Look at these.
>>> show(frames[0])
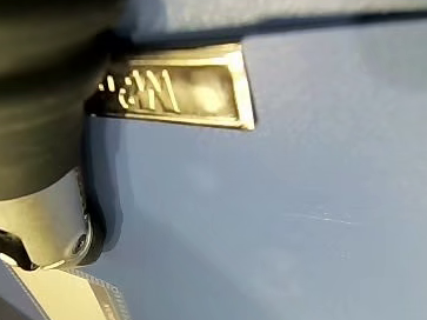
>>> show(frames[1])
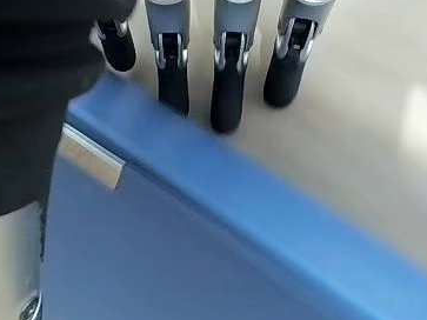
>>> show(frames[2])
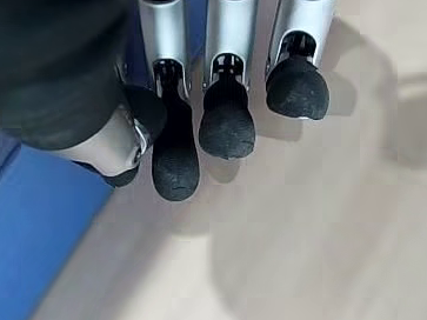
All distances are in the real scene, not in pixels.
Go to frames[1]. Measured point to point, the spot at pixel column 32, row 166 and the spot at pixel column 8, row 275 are 1.0in apart.
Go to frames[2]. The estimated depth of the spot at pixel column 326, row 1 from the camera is 4.7in.
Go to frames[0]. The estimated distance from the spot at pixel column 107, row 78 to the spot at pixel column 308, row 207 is 1.9in.
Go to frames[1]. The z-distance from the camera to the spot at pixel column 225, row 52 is 5.7in.
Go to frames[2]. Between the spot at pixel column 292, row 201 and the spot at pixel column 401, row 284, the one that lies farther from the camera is the spot at pixel column 292, row 201.
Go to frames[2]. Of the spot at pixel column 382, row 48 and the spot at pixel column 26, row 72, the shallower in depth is the spot at pixel column 26, row 72.
